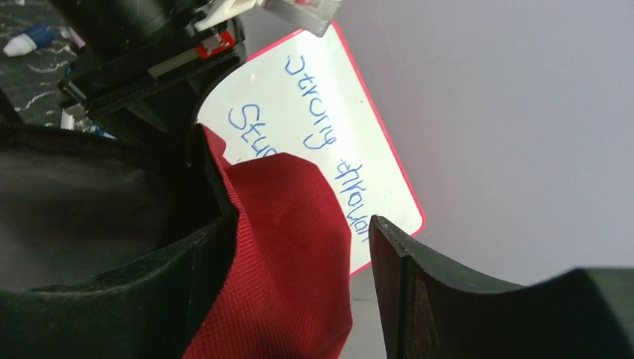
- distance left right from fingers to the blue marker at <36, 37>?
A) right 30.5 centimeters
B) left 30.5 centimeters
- B)
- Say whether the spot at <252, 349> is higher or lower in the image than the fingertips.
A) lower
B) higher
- A)
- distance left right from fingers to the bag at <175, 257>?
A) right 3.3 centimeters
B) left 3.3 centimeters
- B)
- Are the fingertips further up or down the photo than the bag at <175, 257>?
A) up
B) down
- A)
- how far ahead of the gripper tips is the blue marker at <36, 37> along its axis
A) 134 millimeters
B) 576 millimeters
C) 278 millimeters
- C)
